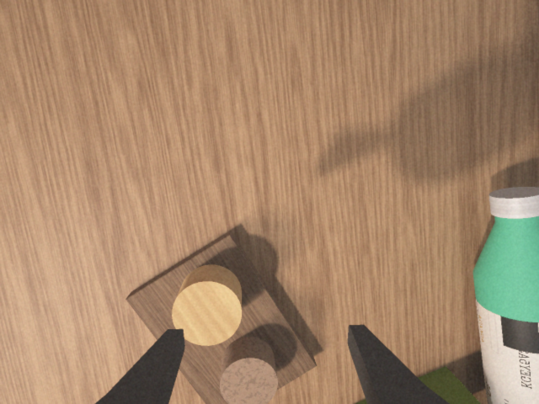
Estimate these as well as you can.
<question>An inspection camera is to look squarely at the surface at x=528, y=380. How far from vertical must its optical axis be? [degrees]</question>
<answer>43</answer>
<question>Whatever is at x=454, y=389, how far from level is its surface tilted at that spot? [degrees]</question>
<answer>90</answer>
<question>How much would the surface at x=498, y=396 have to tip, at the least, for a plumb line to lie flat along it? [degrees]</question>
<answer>8</answer>
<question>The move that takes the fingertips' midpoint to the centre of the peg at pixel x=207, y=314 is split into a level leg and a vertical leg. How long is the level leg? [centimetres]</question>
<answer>4.3</answer>
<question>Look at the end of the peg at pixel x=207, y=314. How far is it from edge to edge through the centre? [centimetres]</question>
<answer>4.1</answer>
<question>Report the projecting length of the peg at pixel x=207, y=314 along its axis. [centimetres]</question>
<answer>2.9</answer>
